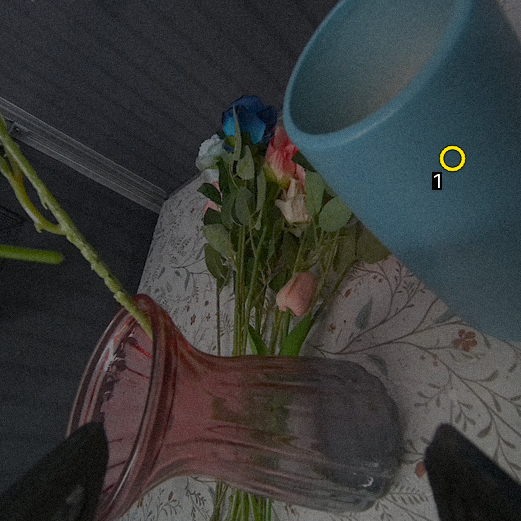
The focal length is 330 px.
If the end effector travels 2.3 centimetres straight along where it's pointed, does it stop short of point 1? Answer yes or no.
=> yes
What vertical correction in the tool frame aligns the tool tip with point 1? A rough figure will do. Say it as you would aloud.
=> up by seven centimetres
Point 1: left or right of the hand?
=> right
